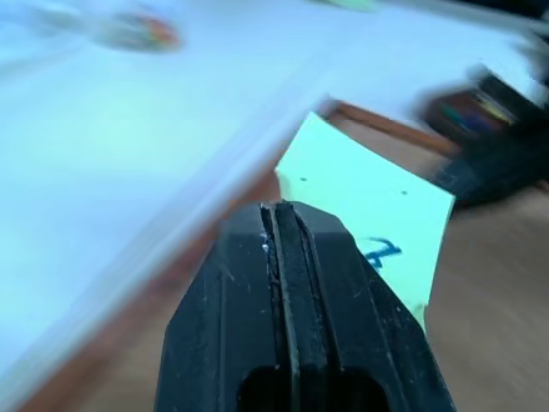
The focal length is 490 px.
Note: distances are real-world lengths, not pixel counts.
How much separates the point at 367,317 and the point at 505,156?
0.564 feet

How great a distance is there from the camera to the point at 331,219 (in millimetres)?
82

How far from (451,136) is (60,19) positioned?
0.352m

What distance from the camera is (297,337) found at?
6.2cm

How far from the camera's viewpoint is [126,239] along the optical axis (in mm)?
268

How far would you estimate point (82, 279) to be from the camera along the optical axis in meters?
0.245

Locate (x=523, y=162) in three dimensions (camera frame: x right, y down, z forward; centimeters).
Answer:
(10.1, -1.8, 20.8)

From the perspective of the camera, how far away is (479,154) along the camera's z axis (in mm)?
216

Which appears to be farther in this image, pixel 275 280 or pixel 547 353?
pixel 547 353

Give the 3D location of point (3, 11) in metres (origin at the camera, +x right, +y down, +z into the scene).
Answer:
(-0.218, -0.157, 0.367)

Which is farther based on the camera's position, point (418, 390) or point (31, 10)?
point (31, 10)

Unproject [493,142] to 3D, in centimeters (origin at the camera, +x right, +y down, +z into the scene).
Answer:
(9.3, -2.7, 21.7)

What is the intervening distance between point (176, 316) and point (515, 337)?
23.5cm

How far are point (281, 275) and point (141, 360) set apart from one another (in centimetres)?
16.8

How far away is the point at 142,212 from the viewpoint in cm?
28.6

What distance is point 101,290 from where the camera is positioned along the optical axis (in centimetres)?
24.1

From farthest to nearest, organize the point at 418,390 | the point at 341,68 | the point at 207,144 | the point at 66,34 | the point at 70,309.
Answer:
1. the point at 341,68
2. the point at 66,34
3. the point at 207,144
4. the point at 70,309
5. the point at 418,390

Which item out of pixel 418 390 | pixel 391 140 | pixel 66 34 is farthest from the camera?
pixel 66 34

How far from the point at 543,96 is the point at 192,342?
8.01 inches

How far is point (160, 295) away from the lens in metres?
0.241

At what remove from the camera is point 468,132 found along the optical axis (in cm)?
39.1

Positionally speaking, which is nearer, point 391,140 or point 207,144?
point 207,144

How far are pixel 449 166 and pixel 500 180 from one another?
0.021 m
